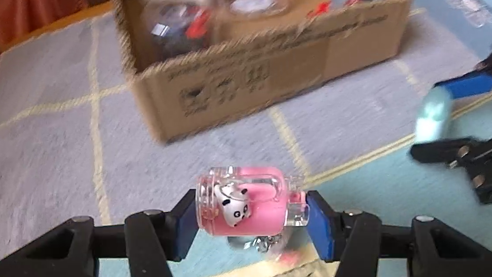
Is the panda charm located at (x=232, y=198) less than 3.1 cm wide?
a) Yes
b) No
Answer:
a) Yes
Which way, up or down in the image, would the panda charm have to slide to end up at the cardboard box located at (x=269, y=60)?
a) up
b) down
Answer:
a) up
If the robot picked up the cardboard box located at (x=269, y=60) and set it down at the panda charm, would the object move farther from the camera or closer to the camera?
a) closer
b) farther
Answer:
a) closer
